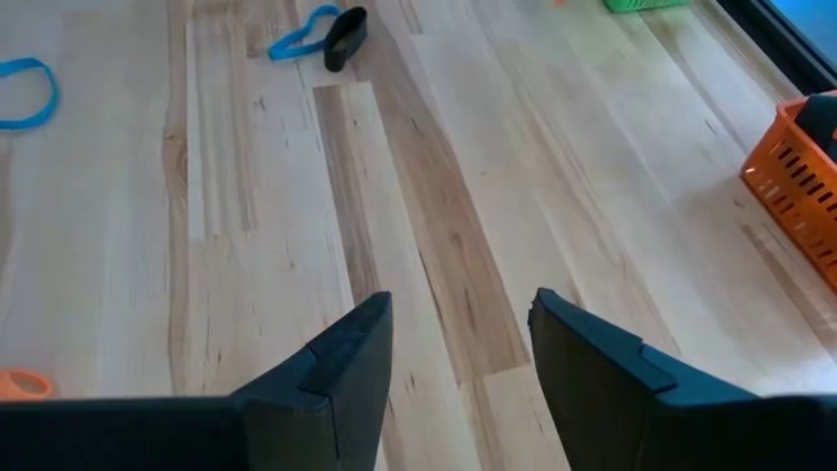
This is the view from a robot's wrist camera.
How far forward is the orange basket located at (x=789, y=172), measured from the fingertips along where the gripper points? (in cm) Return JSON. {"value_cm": 17.4}
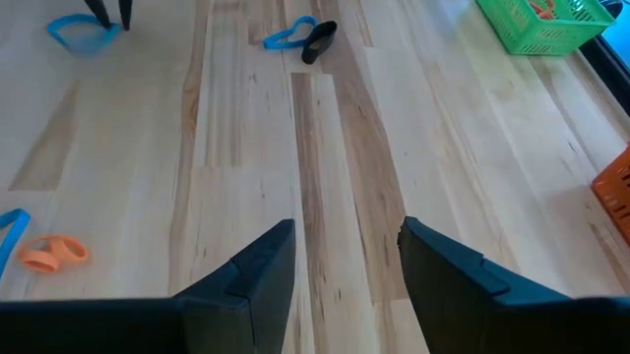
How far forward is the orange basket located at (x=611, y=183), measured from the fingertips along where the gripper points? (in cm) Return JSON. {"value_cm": 18.0}
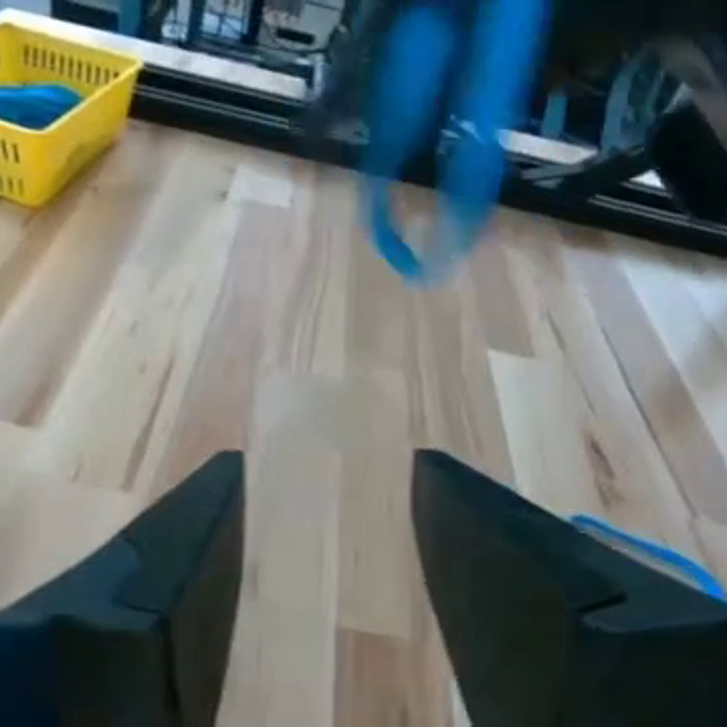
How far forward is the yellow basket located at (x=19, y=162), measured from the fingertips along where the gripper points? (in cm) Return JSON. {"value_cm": 29.9}
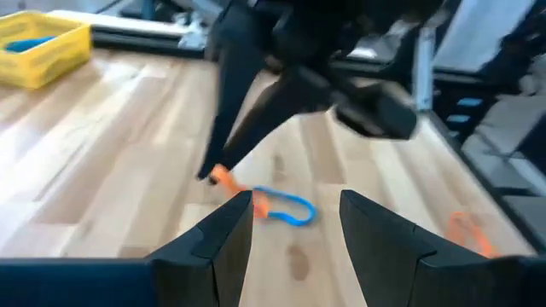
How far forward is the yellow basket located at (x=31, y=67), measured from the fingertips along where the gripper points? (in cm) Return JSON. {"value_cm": 28.2}
